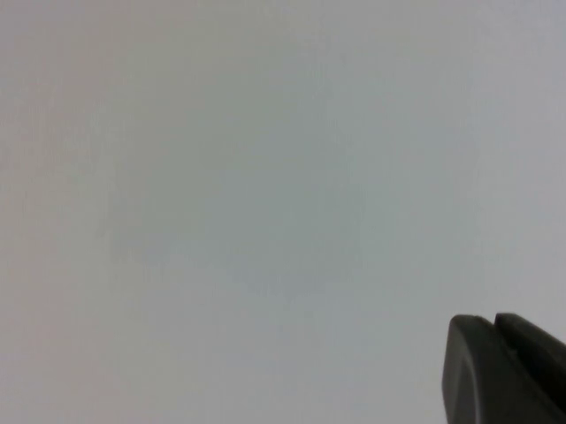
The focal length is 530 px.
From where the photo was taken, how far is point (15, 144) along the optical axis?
0.41m

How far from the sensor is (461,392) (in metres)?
0.10

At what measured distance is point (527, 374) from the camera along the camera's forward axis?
0.281 ft

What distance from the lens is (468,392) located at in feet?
0.31

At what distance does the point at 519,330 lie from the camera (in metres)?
0.10

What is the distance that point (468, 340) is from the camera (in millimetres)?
98
